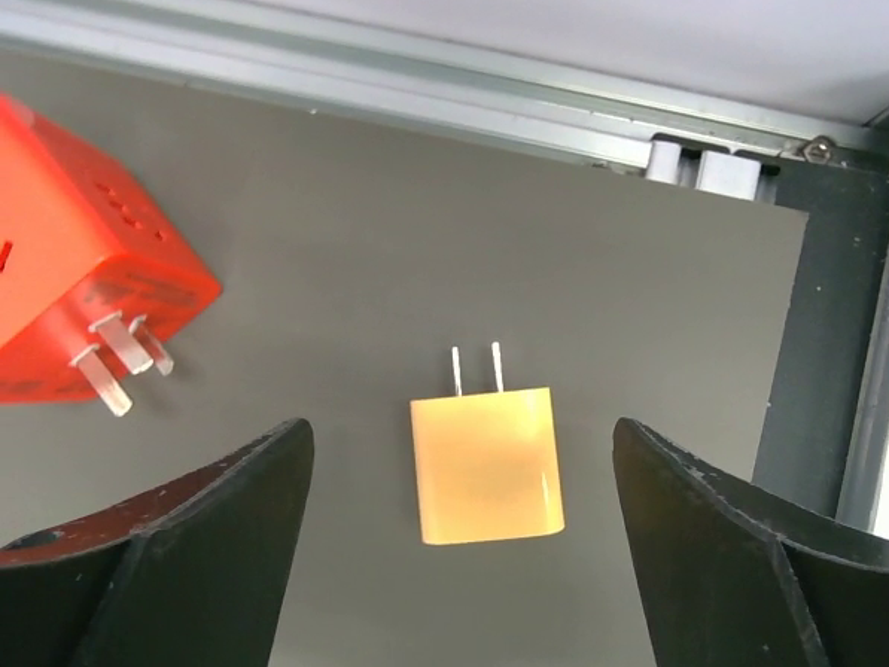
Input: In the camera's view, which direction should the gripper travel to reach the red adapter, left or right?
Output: Left
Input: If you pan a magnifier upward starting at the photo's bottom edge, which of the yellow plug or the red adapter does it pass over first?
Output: The yellow plug
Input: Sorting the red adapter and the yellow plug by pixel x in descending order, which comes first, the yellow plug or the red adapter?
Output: The yellow plug
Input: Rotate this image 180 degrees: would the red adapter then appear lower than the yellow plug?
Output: Yes
